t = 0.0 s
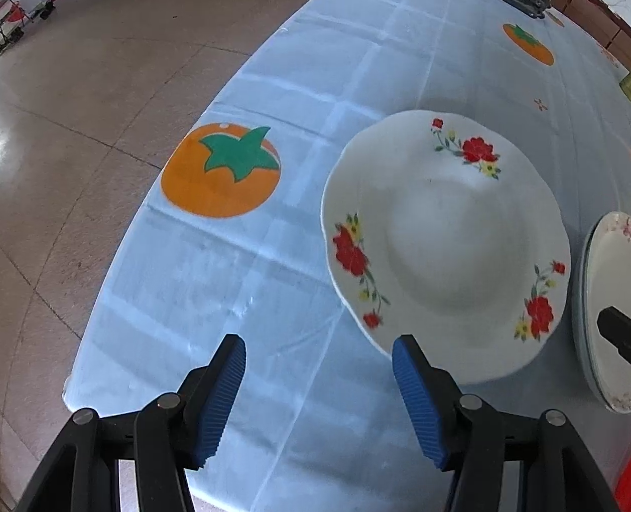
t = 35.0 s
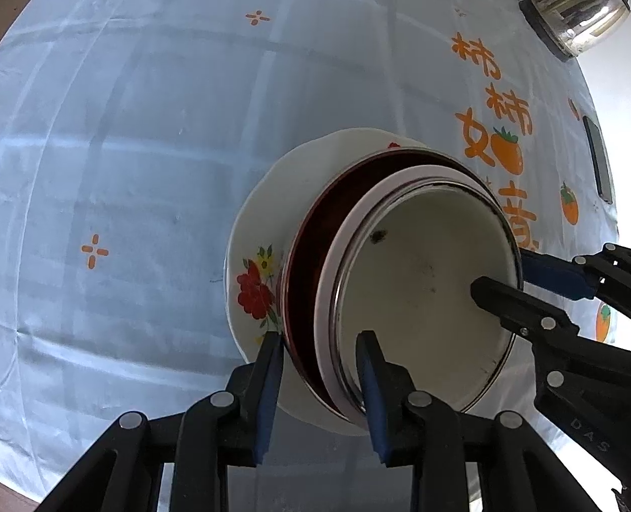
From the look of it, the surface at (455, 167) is 5.2 inches from the camera.
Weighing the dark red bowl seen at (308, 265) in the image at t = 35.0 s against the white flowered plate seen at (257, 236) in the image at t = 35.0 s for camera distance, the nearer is the dark red bowl.
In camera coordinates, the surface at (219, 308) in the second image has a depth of 7.0 inches.
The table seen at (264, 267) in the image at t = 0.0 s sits 7.3 inches from the camera.
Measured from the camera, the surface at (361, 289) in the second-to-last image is 6.2 inches away.
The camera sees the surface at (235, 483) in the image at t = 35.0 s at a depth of 6.7 inches.
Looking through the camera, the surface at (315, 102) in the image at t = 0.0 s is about 8.7 inches away.
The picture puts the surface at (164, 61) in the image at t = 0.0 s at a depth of 51.1 inches.
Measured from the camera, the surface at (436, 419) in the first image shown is 2.7 inches away.
